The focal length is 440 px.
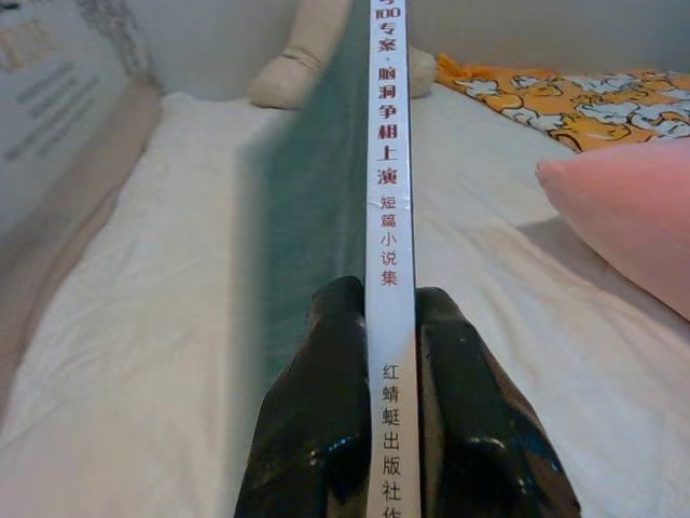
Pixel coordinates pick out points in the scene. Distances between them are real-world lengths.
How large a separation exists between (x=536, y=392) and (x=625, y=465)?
0.260 feet

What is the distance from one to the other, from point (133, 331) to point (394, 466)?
428 millimetres

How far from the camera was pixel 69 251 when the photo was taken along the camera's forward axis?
1.762ft

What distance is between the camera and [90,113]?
68.6cm

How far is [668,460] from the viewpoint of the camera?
1.078 feet

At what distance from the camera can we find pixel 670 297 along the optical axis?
0.409 meters

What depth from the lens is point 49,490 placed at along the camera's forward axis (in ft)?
1.007

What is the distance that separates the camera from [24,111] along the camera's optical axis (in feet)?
1.671

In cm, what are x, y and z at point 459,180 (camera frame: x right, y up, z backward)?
(18.5, 13.3, -72.9)

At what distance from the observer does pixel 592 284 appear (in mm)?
496

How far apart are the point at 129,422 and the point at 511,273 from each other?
1.379ft

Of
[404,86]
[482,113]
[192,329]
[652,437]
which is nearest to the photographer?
[404,86]

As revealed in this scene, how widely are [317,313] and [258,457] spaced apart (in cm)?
3.0

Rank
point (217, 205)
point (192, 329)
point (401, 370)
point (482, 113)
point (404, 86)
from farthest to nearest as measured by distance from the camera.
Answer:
point (482, 113) → point (217, 205) → point (192, 329) → point (404, 86) → point (401, 370)

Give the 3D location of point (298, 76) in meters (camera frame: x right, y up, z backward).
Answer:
(-0.117, 0.432, -1.023)

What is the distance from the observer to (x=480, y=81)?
1.237 meters

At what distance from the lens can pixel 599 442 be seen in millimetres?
340

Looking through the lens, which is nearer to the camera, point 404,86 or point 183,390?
point 404,86

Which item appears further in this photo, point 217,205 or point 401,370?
point 217,205

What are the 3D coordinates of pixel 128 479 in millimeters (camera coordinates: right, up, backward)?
(-157, -156, -313)

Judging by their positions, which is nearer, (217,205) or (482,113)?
(217,205)

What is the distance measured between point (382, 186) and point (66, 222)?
0.587m
